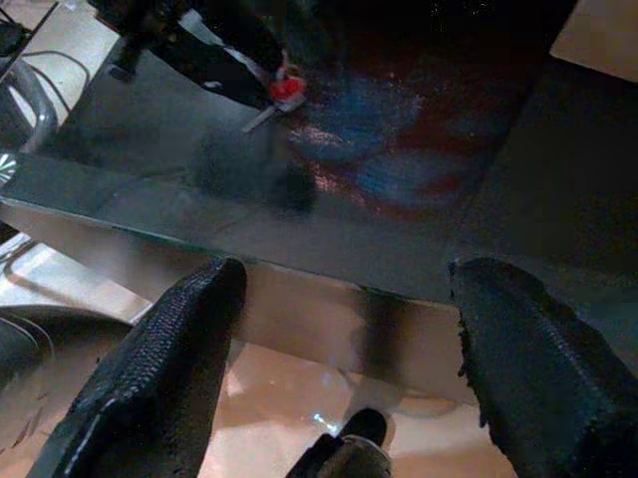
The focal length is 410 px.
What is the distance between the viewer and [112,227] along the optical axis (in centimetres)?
23.5

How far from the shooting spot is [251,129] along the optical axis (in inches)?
9.72

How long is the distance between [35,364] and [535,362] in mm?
318

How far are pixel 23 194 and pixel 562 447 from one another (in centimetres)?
29.9

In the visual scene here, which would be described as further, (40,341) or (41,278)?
(41,278)

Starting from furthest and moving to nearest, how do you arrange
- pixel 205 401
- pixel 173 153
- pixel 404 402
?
pixel 404 402
pixel 173 153
pixel 205 401

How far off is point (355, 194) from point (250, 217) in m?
0.06

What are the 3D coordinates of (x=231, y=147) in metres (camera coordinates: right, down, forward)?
(-0.052, -0.053, 0.243)

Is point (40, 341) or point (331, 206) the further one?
point (40, 341)

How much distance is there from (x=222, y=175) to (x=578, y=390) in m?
0.21

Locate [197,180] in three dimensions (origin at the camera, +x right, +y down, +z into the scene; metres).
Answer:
(-0.071, -0.032, 0.237)

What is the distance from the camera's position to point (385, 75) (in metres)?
0.26

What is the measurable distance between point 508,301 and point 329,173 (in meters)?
0.16

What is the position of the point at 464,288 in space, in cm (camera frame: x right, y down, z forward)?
(3.5, 1.3, 9.4)

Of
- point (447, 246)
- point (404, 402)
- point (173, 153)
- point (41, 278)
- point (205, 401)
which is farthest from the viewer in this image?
point (41, 278)

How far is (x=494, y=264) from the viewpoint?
91mm

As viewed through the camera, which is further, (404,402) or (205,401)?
(404,402)

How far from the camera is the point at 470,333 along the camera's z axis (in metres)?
0.09

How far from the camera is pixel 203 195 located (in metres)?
0.23

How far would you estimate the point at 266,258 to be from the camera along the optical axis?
211 mm

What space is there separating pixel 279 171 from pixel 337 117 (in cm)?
5.2

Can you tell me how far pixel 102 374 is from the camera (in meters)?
0.06

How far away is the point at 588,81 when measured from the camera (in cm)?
22.6
